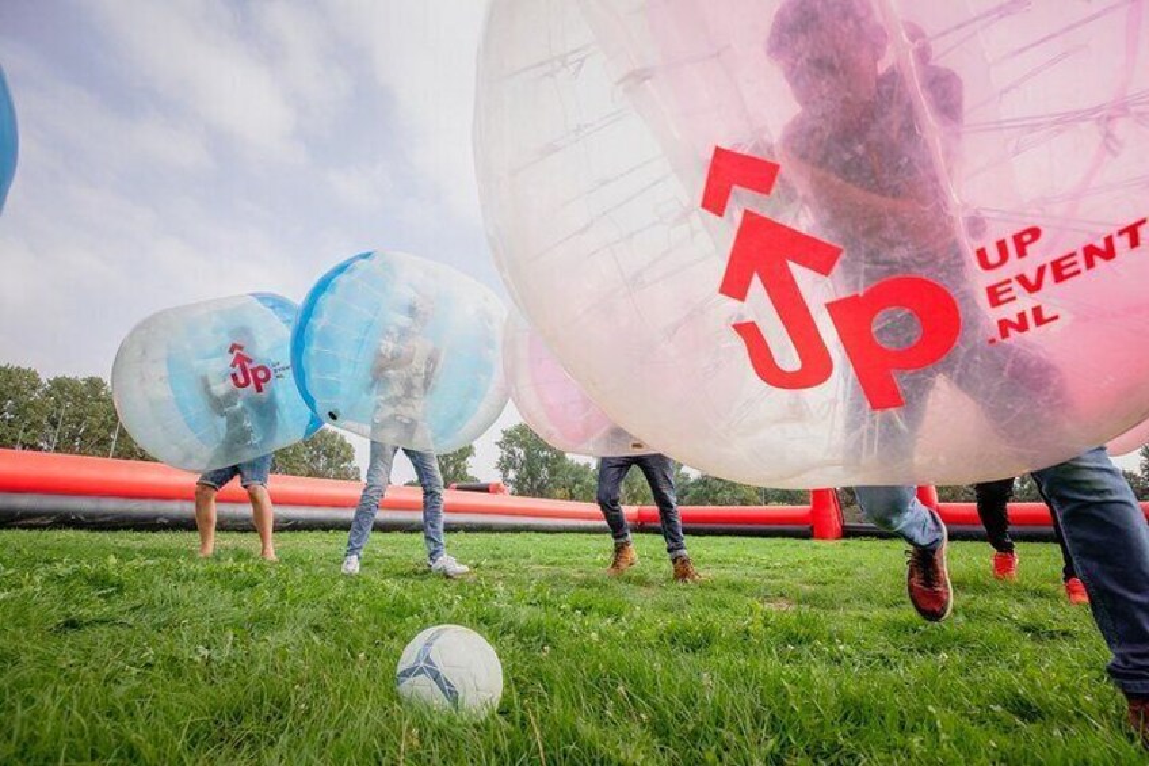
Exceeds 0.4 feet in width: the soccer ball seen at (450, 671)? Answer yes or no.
Yes
